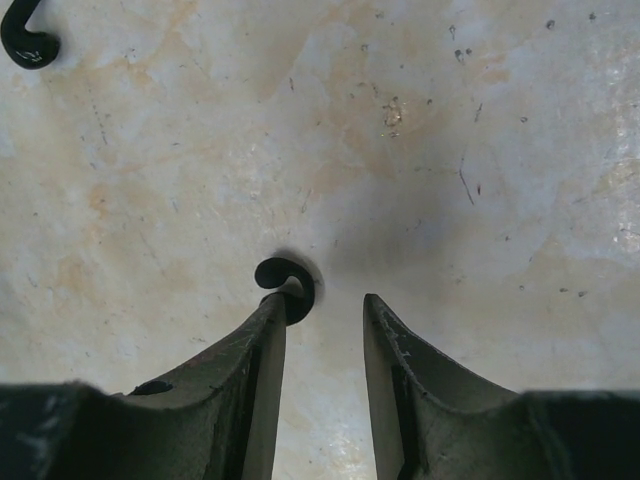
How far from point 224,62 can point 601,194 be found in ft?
0.426

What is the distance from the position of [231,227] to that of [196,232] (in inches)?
0.68

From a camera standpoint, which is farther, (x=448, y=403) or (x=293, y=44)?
(x=293, y=44)

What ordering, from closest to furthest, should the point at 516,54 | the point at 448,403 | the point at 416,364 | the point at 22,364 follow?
the point at 448,403, the point at 416,364, the point at 516,54, the point at 22,364

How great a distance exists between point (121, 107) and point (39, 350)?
0.507 feet

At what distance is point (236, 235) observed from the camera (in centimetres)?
17.4

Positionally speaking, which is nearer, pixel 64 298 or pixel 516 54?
pixel 516 54

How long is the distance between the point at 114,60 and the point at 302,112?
3.11 inches

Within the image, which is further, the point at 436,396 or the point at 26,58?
the point at 26,58

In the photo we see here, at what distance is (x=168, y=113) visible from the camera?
0.167m

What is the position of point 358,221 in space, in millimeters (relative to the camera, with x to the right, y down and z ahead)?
(14, -7, 155)

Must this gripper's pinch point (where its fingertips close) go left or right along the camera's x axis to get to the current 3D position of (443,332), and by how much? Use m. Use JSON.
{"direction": "right", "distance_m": 0.044}

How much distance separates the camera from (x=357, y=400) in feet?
0.592

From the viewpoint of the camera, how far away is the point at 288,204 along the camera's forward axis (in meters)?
0.162

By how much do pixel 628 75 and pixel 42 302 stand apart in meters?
0.268

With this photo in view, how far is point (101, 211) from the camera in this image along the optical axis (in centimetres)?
19.5

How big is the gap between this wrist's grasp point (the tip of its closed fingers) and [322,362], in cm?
4.3

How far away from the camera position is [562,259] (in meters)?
0.135

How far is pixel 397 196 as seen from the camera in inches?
5.78

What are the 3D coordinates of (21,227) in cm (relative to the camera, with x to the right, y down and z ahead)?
(-14.6, -0.6, 21.6)

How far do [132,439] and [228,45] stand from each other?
0.139 m

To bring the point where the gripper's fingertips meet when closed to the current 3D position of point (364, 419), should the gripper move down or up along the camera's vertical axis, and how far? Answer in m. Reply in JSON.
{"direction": "down", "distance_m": 0.055}

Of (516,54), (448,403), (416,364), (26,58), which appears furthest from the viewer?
(26,58)

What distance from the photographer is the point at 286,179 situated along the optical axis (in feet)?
0.521

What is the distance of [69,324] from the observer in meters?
0.228

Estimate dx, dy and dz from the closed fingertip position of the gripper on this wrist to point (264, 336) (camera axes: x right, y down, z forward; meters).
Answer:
(-0.015, 0.001, -0.045)

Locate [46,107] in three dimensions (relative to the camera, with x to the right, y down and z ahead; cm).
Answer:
(-11.6, -5.6, 18.6)
